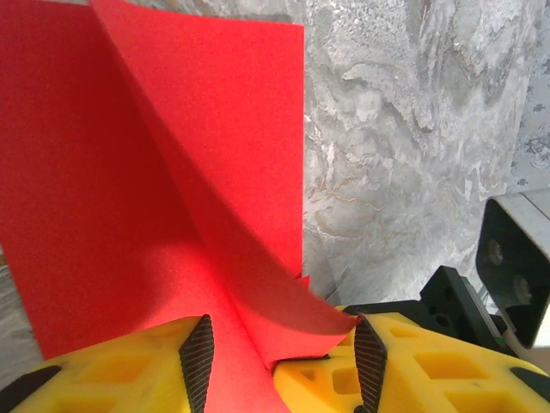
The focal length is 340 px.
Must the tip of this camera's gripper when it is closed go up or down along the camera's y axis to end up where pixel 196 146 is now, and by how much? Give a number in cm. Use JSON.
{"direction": "up", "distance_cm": 5.3}

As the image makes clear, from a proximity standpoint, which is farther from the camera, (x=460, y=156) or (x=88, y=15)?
(x=460, y=156)

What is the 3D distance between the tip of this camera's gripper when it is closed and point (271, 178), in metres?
0.06

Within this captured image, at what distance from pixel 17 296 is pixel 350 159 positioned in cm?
13.6

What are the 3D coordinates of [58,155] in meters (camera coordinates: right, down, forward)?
(-0.048, -0.011, 0.073)

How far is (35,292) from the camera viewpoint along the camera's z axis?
76 millimetres

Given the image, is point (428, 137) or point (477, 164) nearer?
point (428, 137)

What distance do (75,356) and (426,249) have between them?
0.27m

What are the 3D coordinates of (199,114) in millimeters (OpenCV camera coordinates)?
(-23, -27, 97)

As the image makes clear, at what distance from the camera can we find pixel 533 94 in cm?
50.9

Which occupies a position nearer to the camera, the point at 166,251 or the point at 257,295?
the point at 166,251

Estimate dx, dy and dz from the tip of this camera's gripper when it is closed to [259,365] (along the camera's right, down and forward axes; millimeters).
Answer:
(-10, 32, 49)

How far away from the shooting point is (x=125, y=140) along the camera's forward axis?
0.08 m

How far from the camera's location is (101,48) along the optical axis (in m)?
0.07

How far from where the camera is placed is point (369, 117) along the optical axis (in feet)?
0.55

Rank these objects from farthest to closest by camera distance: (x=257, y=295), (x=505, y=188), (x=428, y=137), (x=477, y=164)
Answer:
1. (x=505, y=188)
2. (x=477, y=164)
3. (x=428, y=137)
4. (x=257, y=295)

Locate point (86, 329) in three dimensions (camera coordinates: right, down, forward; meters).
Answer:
(-0.050, 0.032, 0.086)

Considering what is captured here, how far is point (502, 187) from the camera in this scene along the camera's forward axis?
486 mm

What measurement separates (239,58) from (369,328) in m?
0.09

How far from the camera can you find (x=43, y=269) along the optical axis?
76 millimetres

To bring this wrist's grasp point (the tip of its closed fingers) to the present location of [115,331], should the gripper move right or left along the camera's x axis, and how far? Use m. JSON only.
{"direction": "left", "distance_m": 0.046}

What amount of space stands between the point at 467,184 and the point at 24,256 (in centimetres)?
36.5

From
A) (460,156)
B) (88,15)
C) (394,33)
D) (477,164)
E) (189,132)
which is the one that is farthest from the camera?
(477,164)

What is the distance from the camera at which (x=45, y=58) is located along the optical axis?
0.07m

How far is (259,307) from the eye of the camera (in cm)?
12.7

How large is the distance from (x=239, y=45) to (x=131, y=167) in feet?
0.16

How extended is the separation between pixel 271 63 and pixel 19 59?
7.0cm
